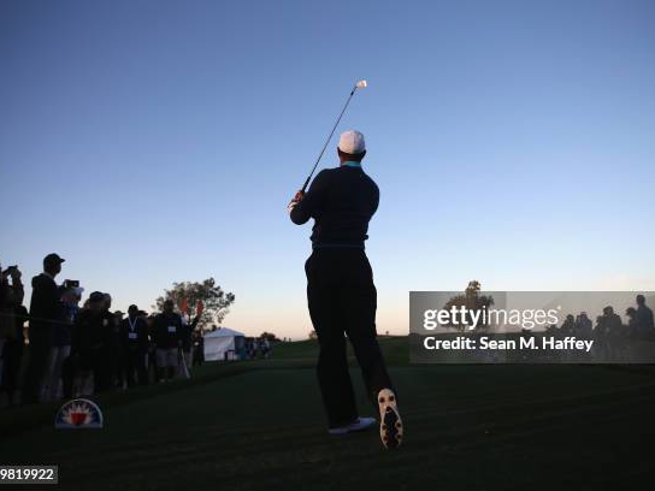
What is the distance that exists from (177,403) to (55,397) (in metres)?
3.15

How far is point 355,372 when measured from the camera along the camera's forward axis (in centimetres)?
1788

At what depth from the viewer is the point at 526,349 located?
21753 mm

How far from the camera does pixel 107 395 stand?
7877 millimetres

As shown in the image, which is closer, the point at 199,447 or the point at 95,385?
the point at 199,447

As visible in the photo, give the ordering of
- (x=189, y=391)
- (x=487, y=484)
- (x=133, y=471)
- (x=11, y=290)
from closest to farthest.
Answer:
(x=487, y=484) < (x=133, y=471) < (x=11, y=290) < (x=189, y=391)

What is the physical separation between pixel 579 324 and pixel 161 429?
51.9ft

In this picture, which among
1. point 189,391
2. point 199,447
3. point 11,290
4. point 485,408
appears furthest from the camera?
point 189,391

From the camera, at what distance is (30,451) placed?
420 cm

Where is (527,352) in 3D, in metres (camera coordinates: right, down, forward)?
(6.71, 3.57, 21.85)

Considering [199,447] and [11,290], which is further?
[11,290]

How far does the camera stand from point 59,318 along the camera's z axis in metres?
9.64

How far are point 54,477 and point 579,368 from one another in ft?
42.2

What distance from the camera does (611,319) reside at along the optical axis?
17.0 metres

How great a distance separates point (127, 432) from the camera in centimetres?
510

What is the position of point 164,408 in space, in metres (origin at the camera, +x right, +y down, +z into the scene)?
(-1.80, 1.80, 7.30)

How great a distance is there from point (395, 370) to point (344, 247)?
13476 millimetres

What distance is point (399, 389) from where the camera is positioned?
9603 millimetres

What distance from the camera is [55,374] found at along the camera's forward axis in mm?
9928

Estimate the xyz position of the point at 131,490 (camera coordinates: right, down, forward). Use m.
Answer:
(-0.87, 1.10, 2.96)

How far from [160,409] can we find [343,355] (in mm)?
3172

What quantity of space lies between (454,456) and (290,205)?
2.21 metres

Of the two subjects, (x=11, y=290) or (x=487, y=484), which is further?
(x=11, y=290)
